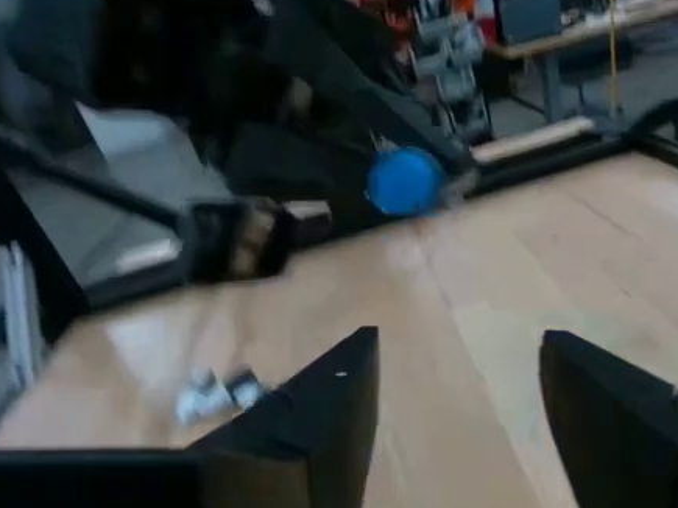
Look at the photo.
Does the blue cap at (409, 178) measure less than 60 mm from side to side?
yes
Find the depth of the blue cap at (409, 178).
156 mm
